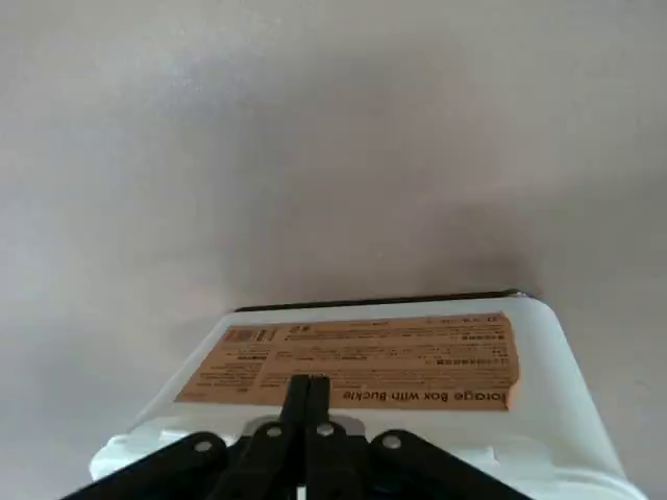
**Question:** which is nearer, point (29, 395) or the orange label at (354, 358)
**Answer:** When point (29, 395) and the orange label at (354, 358) are compared by distance to the camera, the closer is the orange label at (354, 358).

**Question:** What's the range from the camera to point (476, 211)? I need it in metres.
**Answer:** The distance between the lens and point (476, 211) is 0.195 m.

**Question:** Is point (348, 376) less than 0.3 m away from where the picture was taken?
**Answer:** yes

**Question:** How far back from the lens is point (364, 128)? I need it in metres.
**Answer:** Point (364, 128) is at a depth of 0.188 m.

**Question:** Estimate how far from the lens point (560, 229) is. I need it in metres.
**Answer:** Point (560, 229) sits 0.190 m from the camera.

**Question:** How far away does point (347, 395) sit from the point where this was shot? I need it in metres.
**Answer:** The depth at point (347, 395) is 0.167 m.

